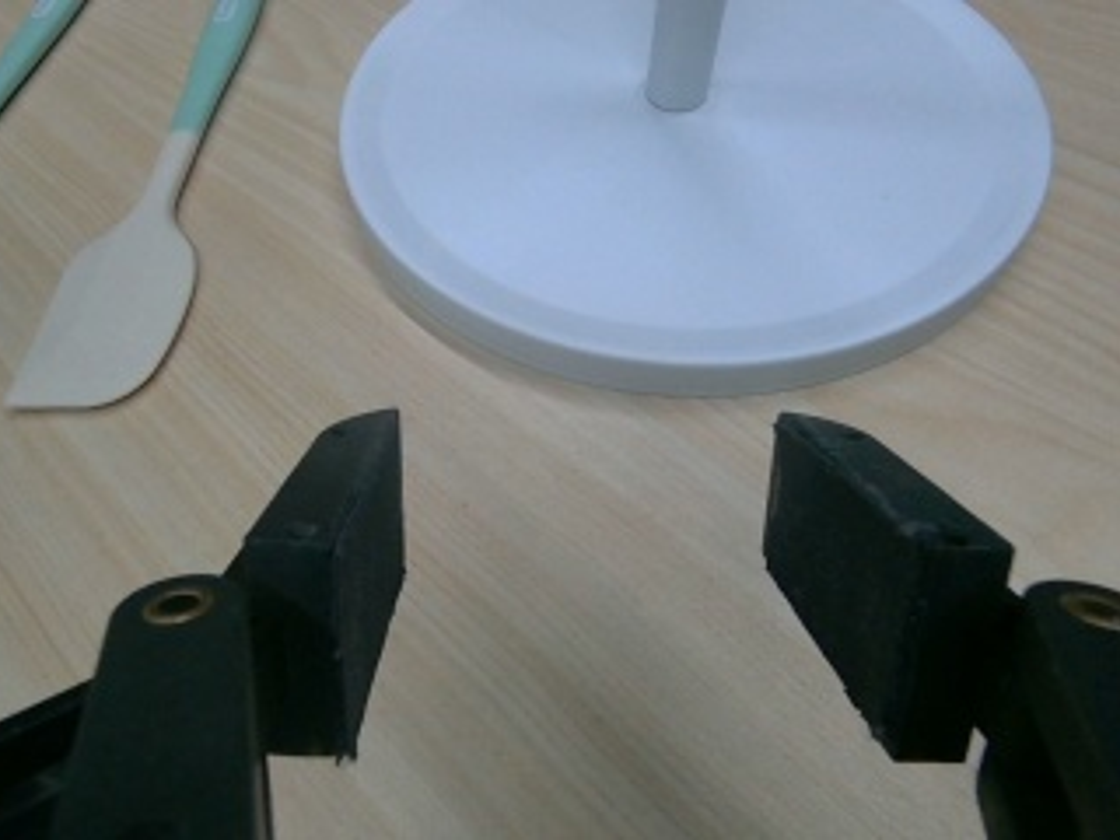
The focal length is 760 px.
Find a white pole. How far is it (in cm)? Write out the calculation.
Pixel: (673, 82)
Opposite edges: (653, 47), (711, 59)
Apparent size = sqrt((711 - 653)^2 + (59 - 47)^2) = 59 px
Real size: about 1.7 cm
Distance = focal length * real size / apparent size = 760 * 1.7 / 59 = 21.9 cm
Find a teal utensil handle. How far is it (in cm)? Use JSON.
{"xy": [8, 78], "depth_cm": 27.0}
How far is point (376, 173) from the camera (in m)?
0.222
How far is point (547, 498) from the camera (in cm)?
17.6
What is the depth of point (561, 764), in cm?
14.6
